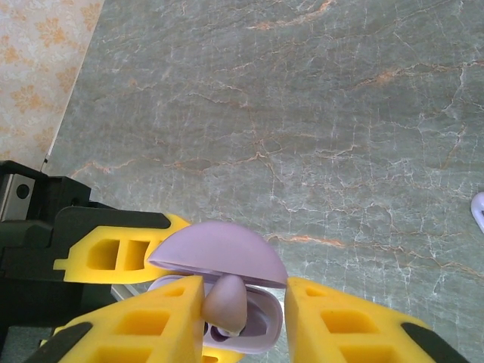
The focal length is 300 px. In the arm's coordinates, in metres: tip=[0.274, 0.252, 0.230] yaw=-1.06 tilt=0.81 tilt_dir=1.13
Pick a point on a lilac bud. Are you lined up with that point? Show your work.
Lilac bud: at (225, 301)
Going straight down, the gripper lands at: (246, 290)
Error right in the picture ≈ -0.002 m
Error up in the picture ≈ -0.001 m
Picture right, in the arm's axes = (cos(yaw), sin(yaw)) = (cos(-1.06), sin(-1.06)) = (0.489, -0.872)
Picture up, in the arm's axes = (-sin(yaw), cos(yaw)) = (0.872, 0.489)
Move = error right * picture right + error up * picture up = -0.002 * (0.489, -0.872) + (-0.001) * (0.872, 0.489) = (-0.002, 0.001) m
Target = tip + move = (0.274, 0.252) + (-0.002, 0.001) = (0.272, 0.253) m
Length of the move = sqrt((-0.002)^2 + 0.001^2) = 0.002 m
Lined up (within 0.02 m)? 0.002 < 0.02, so yes
